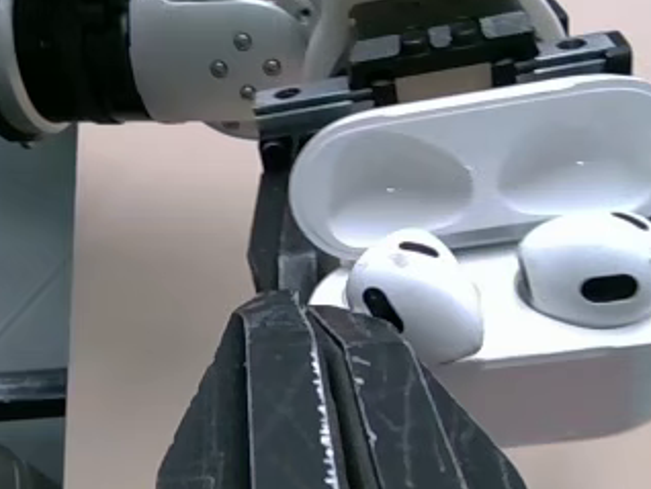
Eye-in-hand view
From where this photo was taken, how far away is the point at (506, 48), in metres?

Around 0.164 metres.

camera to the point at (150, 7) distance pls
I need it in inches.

9.9 inches.

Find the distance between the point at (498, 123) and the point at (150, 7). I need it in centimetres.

That's roughly 16.5 centimetres.

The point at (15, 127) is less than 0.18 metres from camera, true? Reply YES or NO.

NO

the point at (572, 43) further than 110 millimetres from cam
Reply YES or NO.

YES

